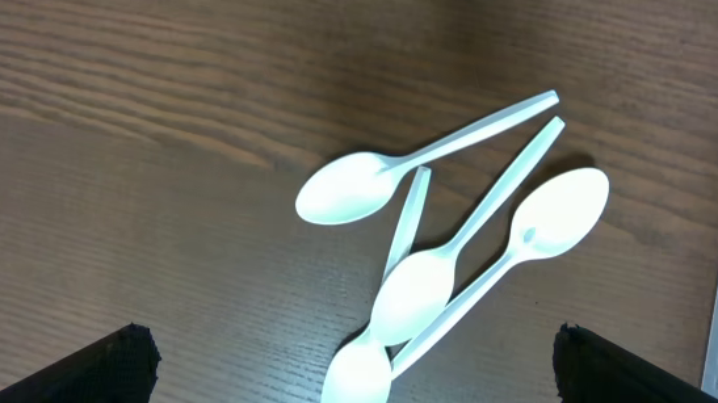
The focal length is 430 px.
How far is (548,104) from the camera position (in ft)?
0.84

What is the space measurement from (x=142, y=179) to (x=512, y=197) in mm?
229

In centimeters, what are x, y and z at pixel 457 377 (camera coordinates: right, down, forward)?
(5.8, 10.3, 25.2)

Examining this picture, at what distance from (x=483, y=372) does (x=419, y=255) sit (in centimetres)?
7.9

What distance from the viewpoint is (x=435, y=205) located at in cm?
25.6

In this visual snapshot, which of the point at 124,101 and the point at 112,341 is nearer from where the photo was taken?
the point at 112,341

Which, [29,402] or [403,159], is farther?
[403,159]

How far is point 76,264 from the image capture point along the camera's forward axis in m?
0.27

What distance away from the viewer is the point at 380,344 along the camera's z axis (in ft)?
0.80

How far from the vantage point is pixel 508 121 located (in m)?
0.26

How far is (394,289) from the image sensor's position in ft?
0.80

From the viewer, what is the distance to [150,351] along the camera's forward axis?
0.10m

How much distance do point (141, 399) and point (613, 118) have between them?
0.27 m

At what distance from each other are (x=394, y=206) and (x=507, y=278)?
79 millimetres

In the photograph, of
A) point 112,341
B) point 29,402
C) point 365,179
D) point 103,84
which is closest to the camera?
point 29,402

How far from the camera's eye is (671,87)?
254 millimetres

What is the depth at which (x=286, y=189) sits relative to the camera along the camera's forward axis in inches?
10.29

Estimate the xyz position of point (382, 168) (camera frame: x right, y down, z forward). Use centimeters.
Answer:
(1.4, -1.9, 25.1)

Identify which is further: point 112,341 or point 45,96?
point 45,96

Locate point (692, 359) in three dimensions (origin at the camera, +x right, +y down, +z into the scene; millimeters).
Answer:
(190, 90, 246)

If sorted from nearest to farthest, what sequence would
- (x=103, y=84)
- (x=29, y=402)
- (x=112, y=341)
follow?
(x=29, y=402), (x=112, y=341), (x=103, y=84)

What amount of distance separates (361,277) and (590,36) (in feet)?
0.66

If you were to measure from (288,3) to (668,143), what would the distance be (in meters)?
0.24
